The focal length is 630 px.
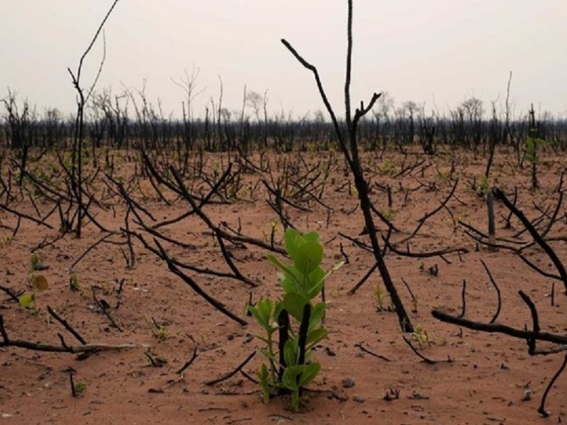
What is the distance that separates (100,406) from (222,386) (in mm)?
364

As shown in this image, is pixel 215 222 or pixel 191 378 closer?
pixel 191 378

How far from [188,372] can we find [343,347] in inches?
22.1

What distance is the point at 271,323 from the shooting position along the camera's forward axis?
6.10 feet

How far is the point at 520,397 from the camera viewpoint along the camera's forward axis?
1.76 meters

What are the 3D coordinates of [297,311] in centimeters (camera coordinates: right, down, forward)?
(4, 28, 176)

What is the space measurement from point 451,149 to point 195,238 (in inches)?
334

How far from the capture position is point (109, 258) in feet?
12.1

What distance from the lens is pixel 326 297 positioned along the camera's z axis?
3006 millimetres

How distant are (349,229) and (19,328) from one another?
2.73 meters

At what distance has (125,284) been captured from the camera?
3175 mm

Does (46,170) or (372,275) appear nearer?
(372,275)

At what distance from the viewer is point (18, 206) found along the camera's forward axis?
555cm

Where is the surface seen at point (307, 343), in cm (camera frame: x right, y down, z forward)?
(7, 38, 182)

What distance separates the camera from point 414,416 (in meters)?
1.69

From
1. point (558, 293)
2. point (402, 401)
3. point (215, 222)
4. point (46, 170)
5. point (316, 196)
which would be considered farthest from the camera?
point (46, 170)

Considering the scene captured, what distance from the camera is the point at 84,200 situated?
587 centimetres

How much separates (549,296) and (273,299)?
4.27ft

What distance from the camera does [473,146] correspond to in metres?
13.8

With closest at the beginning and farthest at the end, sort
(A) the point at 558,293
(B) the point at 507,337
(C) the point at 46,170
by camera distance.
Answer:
(B) the point at 507,337 → (A) the point at 558,293 → (C) the point at 46,170

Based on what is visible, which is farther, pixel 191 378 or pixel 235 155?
pixel 235 155

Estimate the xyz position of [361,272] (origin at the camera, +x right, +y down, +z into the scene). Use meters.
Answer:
(0.43, 0.33, 3.49)

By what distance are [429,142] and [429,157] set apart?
13.7 inches
